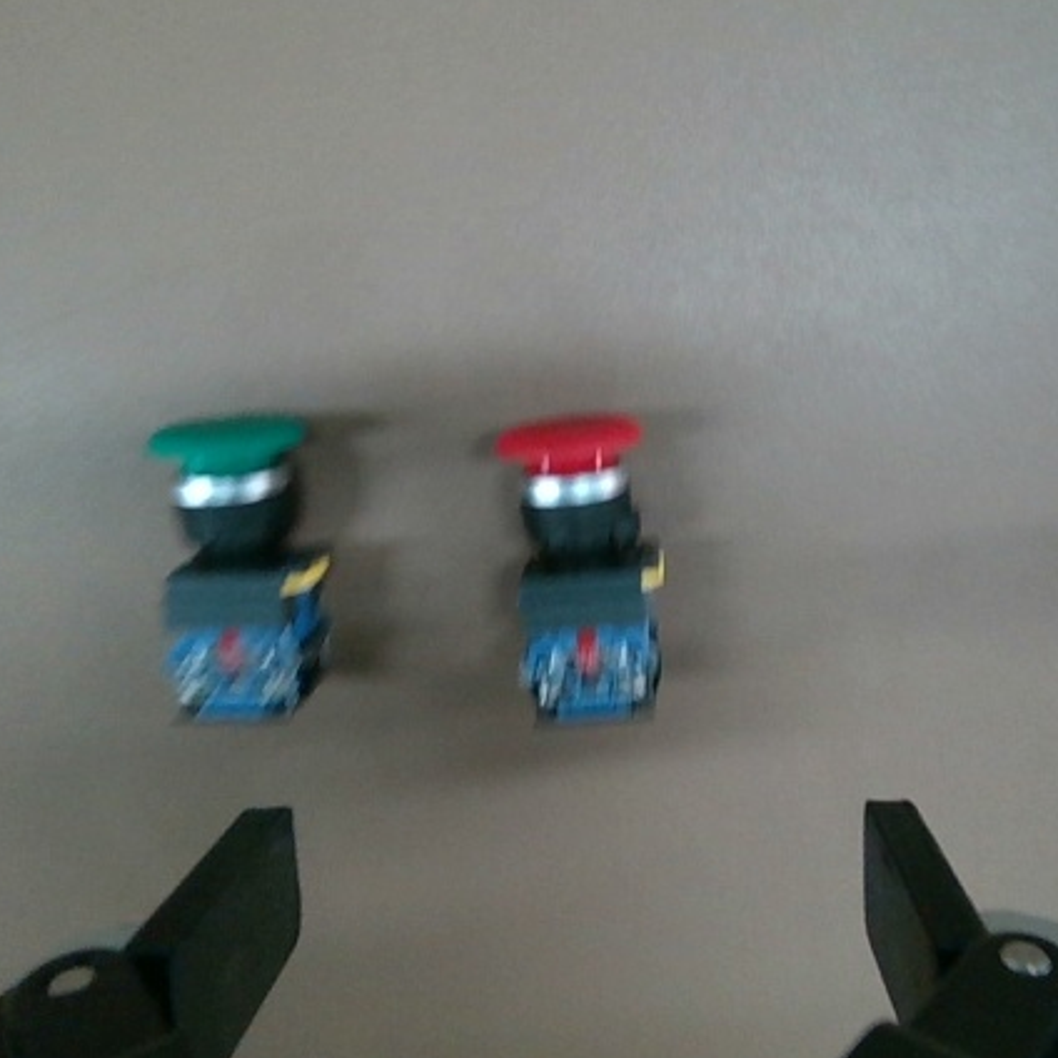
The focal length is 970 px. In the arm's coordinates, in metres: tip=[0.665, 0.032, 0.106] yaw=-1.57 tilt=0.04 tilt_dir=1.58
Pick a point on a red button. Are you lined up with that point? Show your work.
Red button: at (582, 582)
Where the gripper would land: (612, 655)
Gap right in the image ≈ -0.008 m
Gap up in the image ≈ 0.020 m
Image right, in the arm's axes = (cos(yaw), sin(yaw)) = (cos(-1.57), sin(-1.57)) = (0.001, -1.000)
Image up, in the arm's axes = (-sin(yaw), cos(yaw)) = (1.000, 0.001)
Move = gap right · image right + gap up · image up = -0.008 · (0.001, -1.000) + 0.020 · (1.000, 0.001) = (0.020, 0.008) m
Goal = tip + move = (0.665, 0.032) + (0.020, 0.008) = (0.685, 0.040) m
Distance to move = √(0.020² + 0.008²) = 0.022 m
Lined up (within 0.02 m)? 0.022 ≥ 0.02, so no
